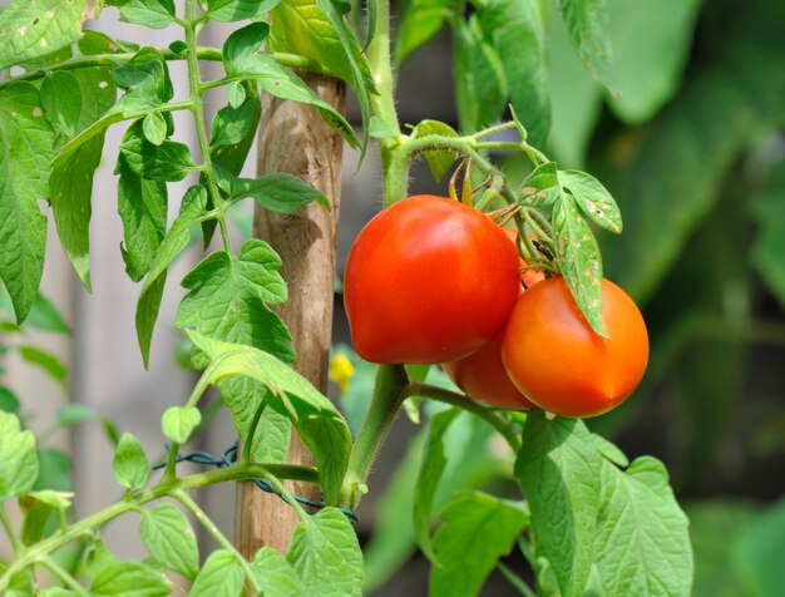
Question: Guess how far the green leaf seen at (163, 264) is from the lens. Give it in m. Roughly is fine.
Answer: 0.62 m.

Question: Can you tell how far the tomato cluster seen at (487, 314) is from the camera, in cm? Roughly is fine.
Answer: 68 cm.

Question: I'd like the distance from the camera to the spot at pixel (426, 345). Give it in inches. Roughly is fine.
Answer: 27 in.

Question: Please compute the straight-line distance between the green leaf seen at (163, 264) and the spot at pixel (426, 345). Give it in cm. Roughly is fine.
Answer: 12 cm.

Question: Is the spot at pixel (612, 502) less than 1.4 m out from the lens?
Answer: Yes.

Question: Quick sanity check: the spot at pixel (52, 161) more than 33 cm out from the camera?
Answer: Yes.

